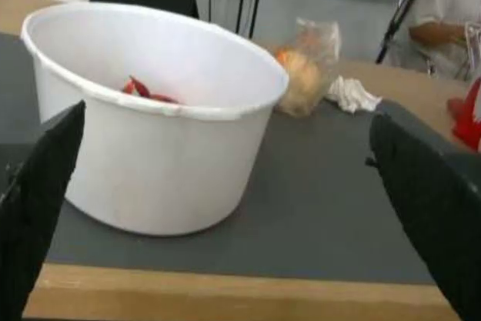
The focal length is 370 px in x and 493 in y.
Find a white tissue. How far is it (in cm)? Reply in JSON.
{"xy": [348, 92], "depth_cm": 59.1}
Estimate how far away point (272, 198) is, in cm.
37.0
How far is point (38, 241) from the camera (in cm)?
9.9
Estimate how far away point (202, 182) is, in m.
0.28
